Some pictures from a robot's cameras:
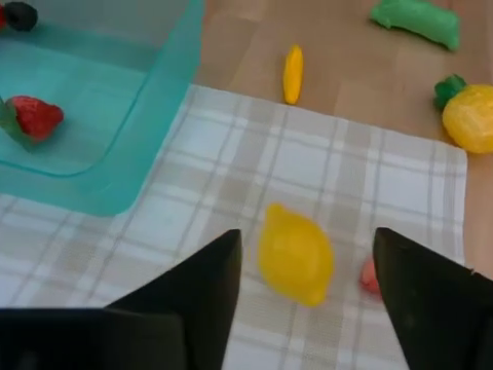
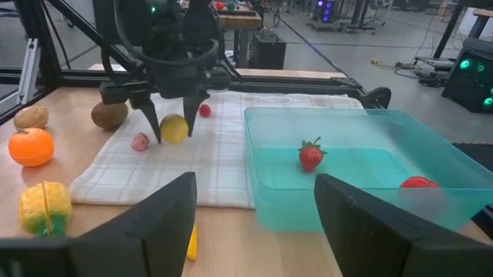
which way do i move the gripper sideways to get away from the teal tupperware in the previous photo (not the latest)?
right
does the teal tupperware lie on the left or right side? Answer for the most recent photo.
right
